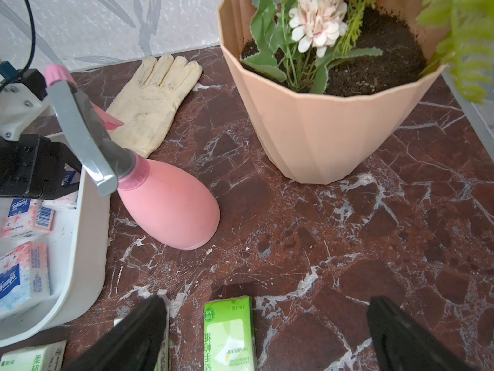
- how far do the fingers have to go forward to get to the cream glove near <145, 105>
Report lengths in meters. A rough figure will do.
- Looks like 0.35 m.
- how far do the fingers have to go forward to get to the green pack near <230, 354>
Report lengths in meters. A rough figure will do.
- Looks like 0.06 m.
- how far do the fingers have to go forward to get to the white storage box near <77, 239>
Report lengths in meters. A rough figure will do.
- Looks like 0.13 m.
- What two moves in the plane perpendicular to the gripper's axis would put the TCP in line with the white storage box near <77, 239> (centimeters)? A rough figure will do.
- Go 22 cm left and 8 cm down.
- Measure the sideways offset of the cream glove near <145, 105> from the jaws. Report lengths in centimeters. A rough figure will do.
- For the cream glove near <145, 105>: 23 cm left.
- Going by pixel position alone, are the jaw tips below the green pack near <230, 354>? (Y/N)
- N.
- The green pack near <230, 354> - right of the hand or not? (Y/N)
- N
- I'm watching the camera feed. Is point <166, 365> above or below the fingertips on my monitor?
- In the picture, point <166, 365> is below the fingertips.
